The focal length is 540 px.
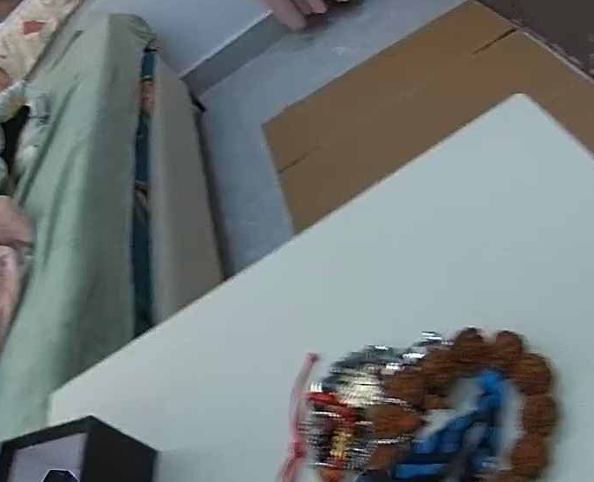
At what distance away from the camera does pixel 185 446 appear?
305mm

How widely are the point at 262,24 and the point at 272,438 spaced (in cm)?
163.6

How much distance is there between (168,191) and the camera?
977mm

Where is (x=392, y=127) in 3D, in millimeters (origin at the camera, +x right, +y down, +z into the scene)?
(208, -249, 1128)

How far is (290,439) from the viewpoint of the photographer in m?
0.270

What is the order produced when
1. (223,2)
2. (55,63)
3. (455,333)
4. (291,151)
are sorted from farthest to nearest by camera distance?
(223,2), (55,63), (291,151), (455,333)

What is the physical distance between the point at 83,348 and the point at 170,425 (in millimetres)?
237

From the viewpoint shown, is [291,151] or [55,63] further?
[55,63]

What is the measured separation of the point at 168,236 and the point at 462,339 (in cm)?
68.8

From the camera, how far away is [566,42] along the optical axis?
91.5cm

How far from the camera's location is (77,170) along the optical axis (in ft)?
2.484

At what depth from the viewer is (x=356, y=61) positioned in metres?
1.379

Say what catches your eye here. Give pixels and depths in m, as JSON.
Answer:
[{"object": "jewelry", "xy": [429, 433], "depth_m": 0.203}]

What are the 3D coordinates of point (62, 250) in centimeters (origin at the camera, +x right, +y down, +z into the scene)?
(-28.6, 0.5, 61.6)

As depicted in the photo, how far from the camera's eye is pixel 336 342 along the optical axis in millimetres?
293

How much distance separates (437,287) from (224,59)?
162.7 cm

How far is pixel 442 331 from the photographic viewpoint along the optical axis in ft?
0.856

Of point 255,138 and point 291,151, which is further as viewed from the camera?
point 255,138
